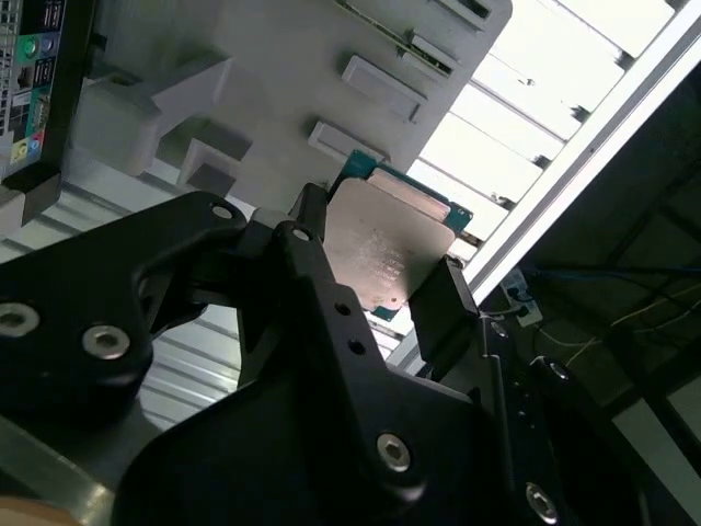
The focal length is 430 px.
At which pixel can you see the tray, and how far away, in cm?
[275, 65], 28.4 cm

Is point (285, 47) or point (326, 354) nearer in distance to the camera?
point (326, 354)

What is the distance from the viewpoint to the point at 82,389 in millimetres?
54

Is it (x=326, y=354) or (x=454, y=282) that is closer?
(x=326, y=354)

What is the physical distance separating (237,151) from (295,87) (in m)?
0.059

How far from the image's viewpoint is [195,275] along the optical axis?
0.099 meters

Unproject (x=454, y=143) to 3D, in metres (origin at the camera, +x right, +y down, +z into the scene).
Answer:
(0.077, -0.086, 0.315)

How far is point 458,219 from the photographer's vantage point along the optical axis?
0.141 meters

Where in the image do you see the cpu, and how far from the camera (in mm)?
[390, 235], 141 mm

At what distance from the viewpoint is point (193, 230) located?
0.092 m

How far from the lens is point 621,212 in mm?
1202

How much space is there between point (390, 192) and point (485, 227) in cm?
23.8

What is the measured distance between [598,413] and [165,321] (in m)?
0.101

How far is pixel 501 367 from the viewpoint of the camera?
9.7 centimetres

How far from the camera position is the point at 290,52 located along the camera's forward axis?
11.02 inches

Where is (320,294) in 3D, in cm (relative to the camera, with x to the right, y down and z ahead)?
(-0.6, 0.7, 8.5)

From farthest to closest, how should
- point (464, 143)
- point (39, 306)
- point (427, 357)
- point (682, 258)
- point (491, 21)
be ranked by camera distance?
1. point (682, 258)
2. point (464, 143)
3. point (491, 21)
4. point (427, 357)
5. point (39, 306)

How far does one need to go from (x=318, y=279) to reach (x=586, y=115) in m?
0.297

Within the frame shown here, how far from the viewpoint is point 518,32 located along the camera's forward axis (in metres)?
0.278
